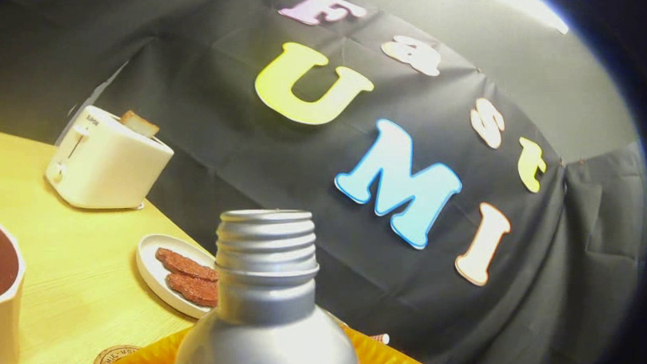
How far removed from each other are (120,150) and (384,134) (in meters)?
0.647

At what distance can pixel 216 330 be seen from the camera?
64 mm

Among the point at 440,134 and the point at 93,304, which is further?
the point at 440,134

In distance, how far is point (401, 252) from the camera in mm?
671

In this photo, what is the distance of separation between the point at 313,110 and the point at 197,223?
467 mm

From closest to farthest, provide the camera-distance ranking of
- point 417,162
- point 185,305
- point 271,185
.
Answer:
point 185,305 → point 271,185 → point 417,162

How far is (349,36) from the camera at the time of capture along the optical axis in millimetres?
823

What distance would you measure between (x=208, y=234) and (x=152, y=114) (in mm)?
455

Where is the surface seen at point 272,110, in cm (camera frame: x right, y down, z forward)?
(-13.1, -23.3, 69.7)

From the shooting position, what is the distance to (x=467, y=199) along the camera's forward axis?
74.9 centimetres

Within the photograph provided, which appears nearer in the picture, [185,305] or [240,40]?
[185,305]

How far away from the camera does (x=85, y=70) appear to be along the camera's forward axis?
1.863 feet

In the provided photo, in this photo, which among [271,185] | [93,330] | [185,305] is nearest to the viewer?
[93,330]

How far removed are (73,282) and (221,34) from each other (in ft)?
3.120

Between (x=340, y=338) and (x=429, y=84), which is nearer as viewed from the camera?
(x=340, y=338)

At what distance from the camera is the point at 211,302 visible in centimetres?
25.5

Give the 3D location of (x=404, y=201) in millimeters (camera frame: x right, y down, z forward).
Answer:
(226, 53, 704)

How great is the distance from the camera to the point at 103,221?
295mm

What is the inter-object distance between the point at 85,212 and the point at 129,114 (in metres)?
0.214

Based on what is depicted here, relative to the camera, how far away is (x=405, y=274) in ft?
2.164

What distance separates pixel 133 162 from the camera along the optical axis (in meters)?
0.347

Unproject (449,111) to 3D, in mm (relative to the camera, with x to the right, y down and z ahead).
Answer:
(451, -295, 815)

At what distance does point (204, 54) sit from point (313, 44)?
0.359 m
